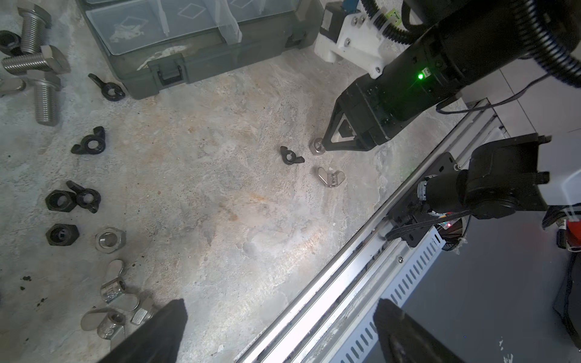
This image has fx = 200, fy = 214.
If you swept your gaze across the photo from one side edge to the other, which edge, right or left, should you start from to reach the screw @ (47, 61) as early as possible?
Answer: left
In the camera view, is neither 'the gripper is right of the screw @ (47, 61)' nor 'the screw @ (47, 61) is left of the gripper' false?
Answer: yes
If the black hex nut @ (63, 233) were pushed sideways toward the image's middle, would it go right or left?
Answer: right
